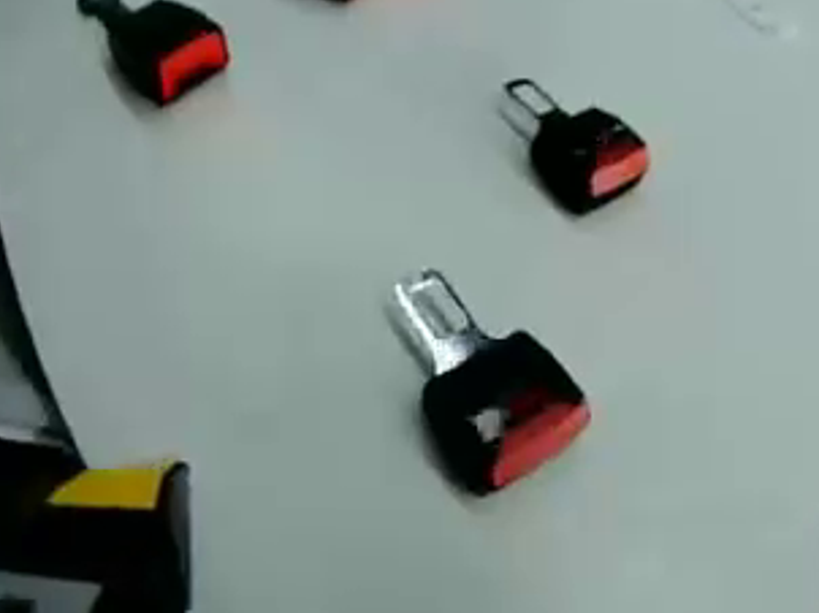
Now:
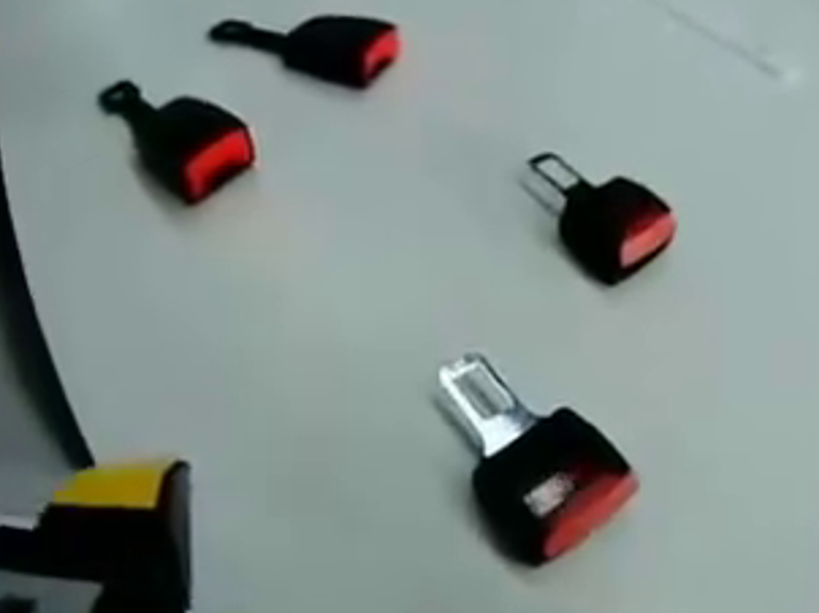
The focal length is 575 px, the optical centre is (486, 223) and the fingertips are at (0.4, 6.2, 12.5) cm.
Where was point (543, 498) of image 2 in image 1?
[491, 421]
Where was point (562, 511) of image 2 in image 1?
[512, 437]
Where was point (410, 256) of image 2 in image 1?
[378, 169]
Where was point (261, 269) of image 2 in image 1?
[226, 177]
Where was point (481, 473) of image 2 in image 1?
[430, 393]
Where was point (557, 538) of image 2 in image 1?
[506, 465]
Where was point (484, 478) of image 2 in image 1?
[433, 399]
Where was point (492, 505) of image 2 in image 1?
[440, 428]
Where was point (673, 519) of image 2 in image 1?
[629, 454]
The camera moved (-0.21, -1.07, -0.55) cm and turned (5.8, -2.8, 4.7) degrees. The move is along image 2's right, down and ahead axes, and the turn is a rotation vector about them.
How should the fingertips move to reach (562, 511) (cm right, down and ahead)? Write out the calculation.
Match in image 1: (512, 437)
Lens distortion: too large to triangulate
Depth by eye ≈ 18.3 cm
Right of the camera ≈ 2.7 cm
Down from the camera ≈ 10.1 cm
From the fingertips = (right, down, depth) - fingertips = (2.7, 10.1, 18.3) - (0.4, 6.2, 12.5) = (2.3, 3.9, 5.8) cm
Between the fingers? no
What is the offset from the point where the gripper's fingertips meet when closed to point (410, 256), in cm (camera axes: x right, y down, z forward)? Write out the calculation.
Match in image 1: (378, 169)
Lens distortion: small
With the camera's turn undone = (378, 169) rotated by (-5.8, 2.8, -4.7) degrees = (406, 235)
Parallax in y = 235 - 256 = -21 px
Pixels from centre = 235 - 223 = 12 px
Depth = (focal length × move down - pixels from centre × move ahead) / parallax = (575 × (-1.07) - 12 × (-0.55)) / (-21) = (-615.25 - (-6.6)) / (-21) = -608.65 / (-21) = 29.0 cm
Right of the camera = (x - centre x) × depth / focal length = (410 - 486) × 29.0 / 575 = -3.8 cm
Down from the camera = (y - centre y) × depth / focal length = (256 - 223) × 29.0 / 575 = 1.7 cm
From the fingertips = (right, down, depth) - fingertips = (-3.8, 1.7, 29.0) - (0.4, 6.2, 12.5) = (-4.2, -4.5, 16.5) cm
Between the fingers? no
